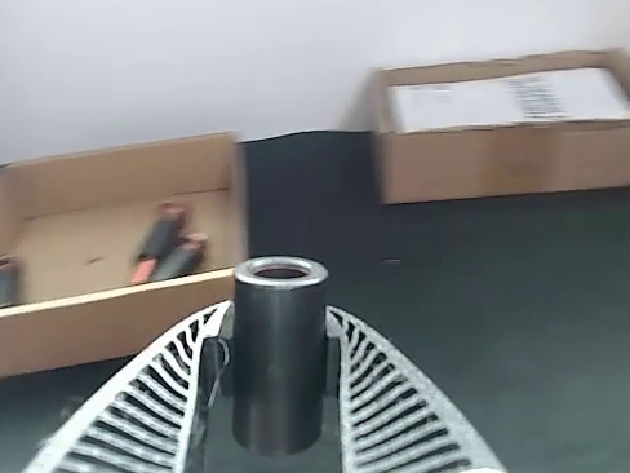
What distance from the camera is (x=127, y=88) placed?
44.6 cm

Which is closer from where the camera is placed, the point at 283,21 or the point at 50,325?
the point at 50,325

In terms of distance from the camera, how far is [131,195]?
0.407 metres

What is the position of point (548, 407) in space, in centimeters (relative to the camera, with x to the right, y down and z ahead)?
(9.7, 7.2, 25.3)

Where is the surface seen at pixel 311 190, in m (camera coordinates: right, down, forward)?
(-0.002, -0.032, 0.406)

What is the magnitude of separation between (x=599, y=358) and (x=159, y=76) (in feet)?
1.143

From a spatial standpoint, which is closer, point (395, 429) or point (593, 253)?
point (395, 429)

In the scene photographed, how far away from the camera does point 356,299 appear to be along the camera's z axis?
1.030 ft

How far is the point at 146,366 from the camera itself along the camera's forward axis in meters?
0.107

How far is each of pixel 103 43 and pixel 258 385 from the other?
381 mm

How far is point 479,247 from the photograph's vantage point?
13.36 inches

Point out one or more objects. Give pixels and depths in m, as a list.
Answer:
- cardboard box (66, 328): 0.275 m
- sleeve (279, 356): 0.115 m

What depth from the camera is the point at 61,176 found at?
0.392m

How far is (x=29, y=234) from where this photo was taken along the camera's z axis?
1.255 ft

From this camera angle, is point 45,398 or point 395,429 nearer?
point 395,429

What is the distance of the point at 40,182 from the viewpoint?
0.391m

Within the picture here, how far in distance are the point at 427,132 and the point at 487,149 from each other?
0.124ft

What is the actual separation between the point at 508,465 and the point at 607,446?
4.0 centimetres
